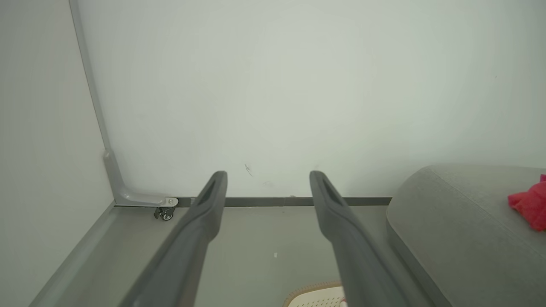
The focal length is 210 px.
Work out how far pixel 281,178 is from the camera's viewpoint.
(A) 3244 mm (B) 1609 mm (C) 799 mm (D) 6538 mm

C

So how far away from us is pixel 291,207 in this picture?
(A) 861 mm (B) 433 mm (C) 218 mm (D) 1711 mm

A

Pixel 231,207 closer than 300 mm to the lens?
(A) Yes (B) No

B

